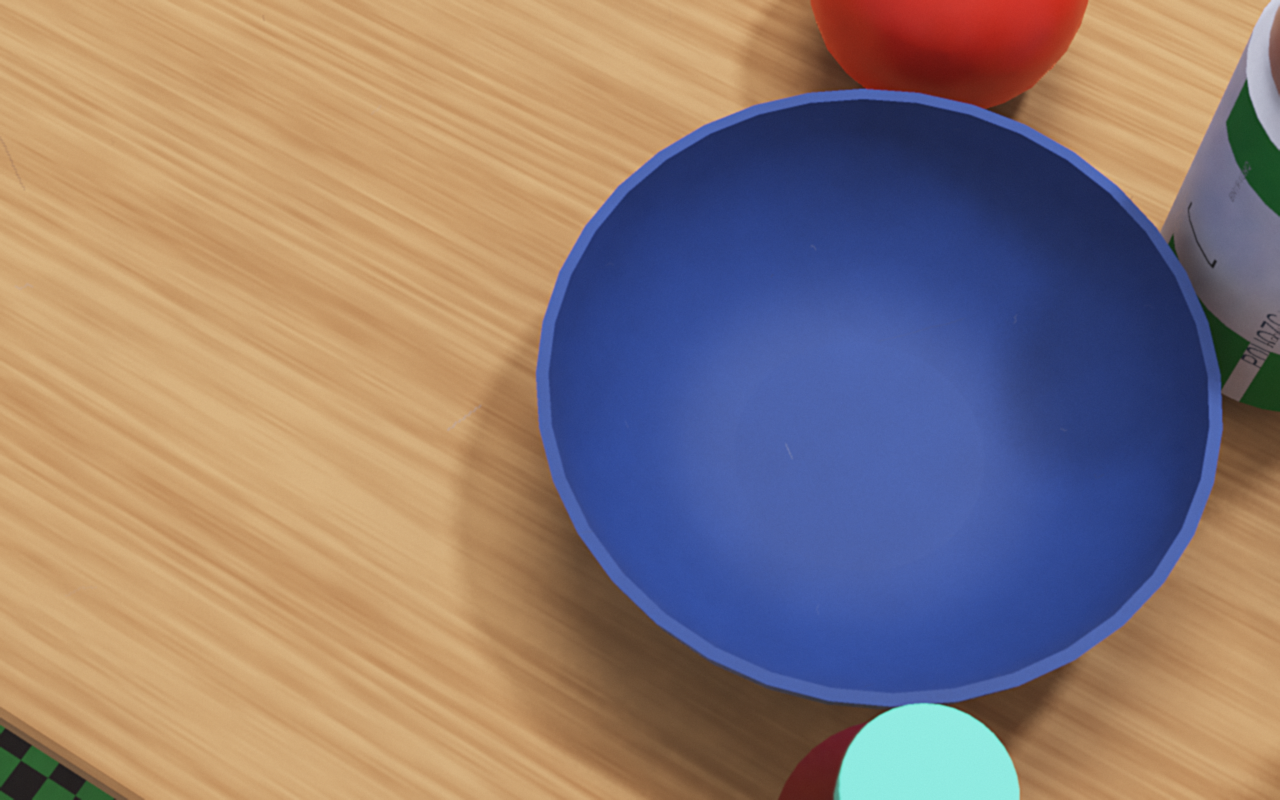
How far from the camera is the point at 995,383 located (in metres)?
0.503

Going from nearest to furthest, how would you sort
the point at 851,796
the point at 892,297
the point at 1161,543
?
1. the point at 851,796
2. the point at 1161,543
3. the point at 892,297

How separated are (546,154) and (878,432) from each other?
0.125 meters

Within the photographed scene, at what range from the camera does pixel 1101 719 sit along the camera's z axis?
18.48 inches

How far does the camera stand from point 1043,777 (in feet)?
1.520

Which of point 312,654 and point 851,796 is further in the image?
point 312,654

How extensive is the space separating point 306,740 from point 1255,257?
0.835 feet

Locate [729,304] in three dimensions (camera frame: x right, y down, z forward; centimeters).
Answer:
(2.4, -2.5, 50.8)

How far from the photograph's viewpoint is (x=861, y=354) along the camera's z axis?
50.8cm

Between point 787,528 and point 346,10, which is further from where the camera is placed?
point 346,10

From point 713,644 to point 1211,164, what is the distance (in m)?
0.163

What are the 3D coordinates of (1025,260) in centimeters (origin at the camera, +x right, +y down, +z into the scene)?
(10.0, -3.6, 50.0)

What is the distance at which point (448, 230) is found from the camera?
530 millimetres

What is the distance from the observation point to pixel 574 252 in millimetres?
469

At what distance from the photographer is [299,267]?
526 mm

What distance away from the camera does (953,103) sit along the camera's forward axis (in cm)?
48.6

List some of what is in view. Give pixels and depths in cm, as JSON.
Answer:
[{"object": "bowl", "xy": [879, 398], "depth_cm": 50.3}]

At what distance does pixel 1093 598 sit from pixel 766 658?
0.257 feet
